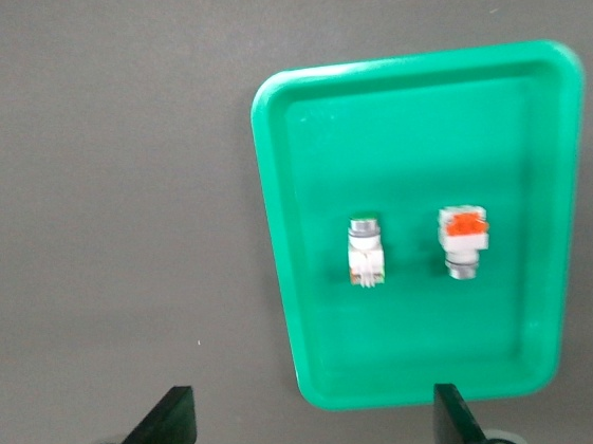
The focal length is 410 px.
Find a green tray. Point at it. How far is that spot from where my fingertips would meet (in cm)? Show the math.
Where the fingertips would meet: pixel (315, 412), depth: about 16.4 cm
Green tray: pixel (405, 136), depth: about 36.1 cm
Ahead = object depth - fingertip depth = 36.1 - 16.4 = 19.7 cm
Right of the fingertips: about 6.7 cm
Down from the fingertips: about -16.8 cm
Distance = sqrt(ahead^2 + right^2 + down^2) = sqrt(19.7^2 + 6.7^2 + (-16.8)^2) = 26.7 cm
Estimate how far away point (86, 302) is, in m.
0.42
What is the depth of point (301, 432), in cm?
48.2
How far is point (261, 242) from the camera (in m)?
0.40
